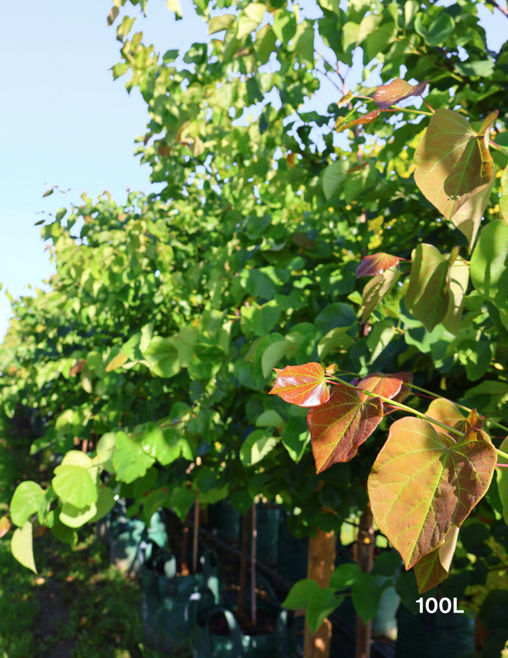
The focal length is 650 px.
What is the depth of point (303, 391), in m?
1.046
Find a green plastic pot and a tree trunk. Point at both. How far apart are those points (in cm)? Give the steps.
Green plastic pot: at (173, 600), depth ~ 305.4 cm
Tree trunk: at (244, 566), depth ~ 285.4 cm
Difference across the image ~ 40.8 cm
Depth difference = 305.4 - 285.4 = 20.0 cm
Straight-line distance = sqrt(difference across the image**2 + depth difference**2) = sqrt(40.8**2 + 20.0**2) = 45.4 cm
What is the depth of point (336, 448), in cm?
107.1
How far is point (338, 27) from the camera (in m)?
1.699
